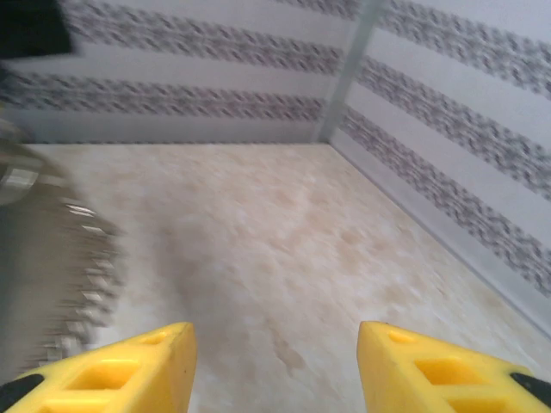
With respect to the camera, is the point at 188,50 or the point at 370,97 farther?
the point at 370,97

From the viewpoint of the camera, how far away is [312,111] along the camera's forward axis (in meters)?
0.946

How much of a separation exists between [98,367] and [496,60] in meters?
0.759

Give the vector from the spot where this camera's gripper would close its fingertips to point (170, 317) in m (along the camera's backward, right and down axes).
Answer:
(-0.308, -0.125, 0.093)

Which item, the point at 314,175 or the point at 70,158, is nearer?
the point at 70,158

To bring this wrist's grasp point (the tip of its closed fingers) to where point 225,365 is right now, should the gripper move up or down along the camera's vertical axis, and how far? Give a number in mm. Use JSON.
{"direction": "down", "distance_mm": 136}

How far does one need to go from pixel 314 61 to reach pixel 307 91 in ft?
0.256

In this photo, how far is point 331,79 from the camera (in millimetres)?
907

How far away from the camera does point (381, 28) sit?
0.816 metres

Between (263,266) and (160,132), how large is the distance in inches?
17.49

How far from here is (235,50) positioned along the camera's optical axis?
738 mm

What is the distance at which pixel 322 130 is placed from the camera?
0.992m

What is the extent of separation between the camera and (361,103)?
894 mm

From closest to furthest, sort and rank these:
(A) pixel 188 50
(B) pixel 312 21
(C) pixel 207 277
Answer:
(C) pixel 207 277
(A) pixel 188 50
(B) pixel 312 21

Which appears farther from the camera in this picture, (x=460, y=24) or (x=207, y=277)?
(x=460, y=24)

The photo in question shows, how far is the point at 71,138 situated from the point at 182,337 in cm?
74.3

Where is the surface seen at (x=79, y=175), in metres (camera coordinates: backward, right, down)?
(-0.563, -0.328, -0.057)

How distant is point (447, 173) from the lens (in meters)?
0.708

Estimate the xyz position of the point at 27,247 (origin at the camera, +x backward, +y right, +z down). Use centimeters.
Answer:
(-11.1, -8.2, 1.2)

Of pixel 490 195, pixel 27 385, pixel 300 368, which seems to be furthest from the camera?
pixel 490 195

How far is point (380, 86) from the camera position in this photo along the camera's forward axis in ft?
2.740

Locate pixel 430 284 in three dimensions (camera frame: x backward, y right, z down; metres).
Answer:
(-0.574, 0.265, 0.127)

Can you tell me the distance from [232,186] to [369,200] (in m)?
0.309

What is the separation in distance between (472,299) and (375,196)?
0.294 m

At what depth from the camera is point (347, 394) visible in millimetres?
382

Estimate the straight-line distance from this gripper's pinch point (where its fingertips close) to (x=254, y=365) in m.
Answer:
0.321

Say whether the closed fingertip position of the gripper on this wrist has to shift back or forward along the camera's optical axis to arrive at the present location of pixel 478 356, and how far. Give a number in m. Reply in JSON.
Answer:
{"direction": "back", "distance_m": 0.024}
